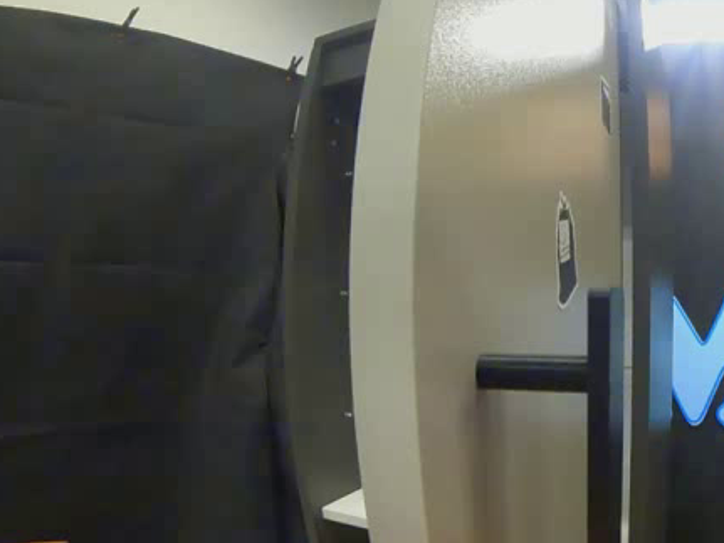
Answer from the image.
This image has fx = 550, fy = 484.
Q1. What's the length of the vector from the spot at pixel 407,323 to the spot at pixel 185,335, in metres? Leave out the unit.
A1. 1.199

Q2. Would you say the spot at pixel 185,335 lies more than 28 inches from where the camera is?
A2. Yes

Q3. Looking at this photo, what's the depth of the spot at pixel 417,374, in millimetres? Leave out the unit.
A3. 112

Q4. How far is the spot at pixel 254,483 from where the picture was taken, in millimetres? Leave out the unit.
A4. 1143

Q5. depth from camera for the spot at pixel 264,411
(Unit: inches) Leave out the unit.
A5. 46.0

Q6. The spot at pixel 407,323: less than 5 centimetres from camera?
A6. No

